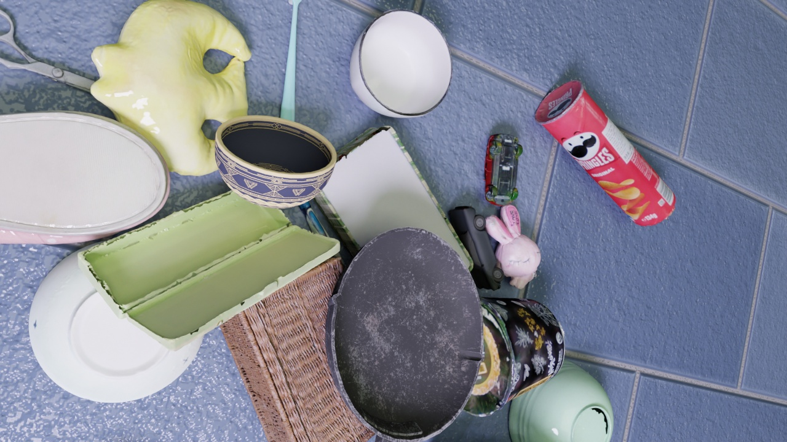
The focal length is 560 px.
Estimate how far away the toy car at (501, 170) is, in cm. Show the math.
Edges: (506, 134), (499, 206)
Physical size ~ 9.3 cm
Size in the image = sqrt((506 - 499)**2 + (206 - 134)**2) = 72 px
Depth = focal length * physical size / size in the image = 560 * 9.3 / 72 = 72.3 cm
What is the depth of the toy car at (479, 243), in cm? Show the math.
Edges: (460, 206), (495, 290)
Physical size ~ 11.2 cm
Size in the image = sqrt((495 - 460)**2 + (290 - 206)**2) = 91 px
Depth = focal length * physical size / size in the image = 560 * 11.2 / 91 = 68.9 cm
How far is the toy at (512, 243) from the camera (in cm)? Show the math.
Edges: (487, 216), (525, 286)
Physical size ~ 10.2 cm
Size in the image = sqrt((525 - 487)**2 + (286 - 216)**2) = 80 px
Depth = focal length * physical size / size in the image = 560 * 10.2 / 80 = 71.4 cm
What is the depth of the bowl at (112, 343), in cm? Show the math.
Edges: (40, 284), (171, 383)
Physical size ~ 14.9 cm
Size in the image = sqrt((171 - 40)**2 + (383 - 284)**2) = 164 px
Depth = focal length * physical size / size in the image = 560 * 14.9 / 164 = 50.9 cm
